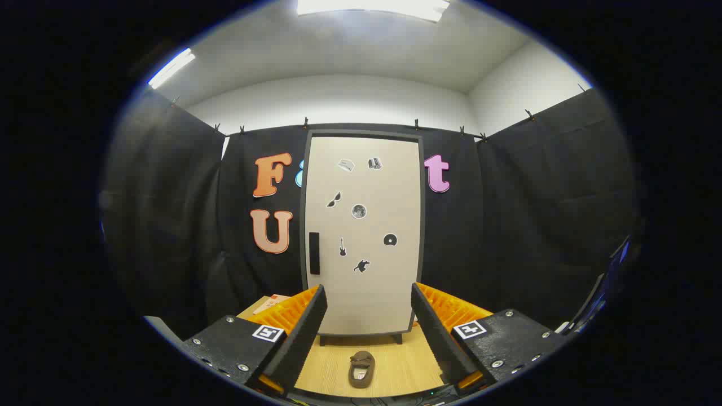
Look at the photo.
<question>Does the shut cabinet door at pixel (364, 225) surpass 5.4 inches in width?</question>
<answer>Yes.</answer>
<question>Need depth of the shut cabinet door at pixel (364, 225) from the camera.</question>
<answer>Looks like 21.3 inches.</answer>
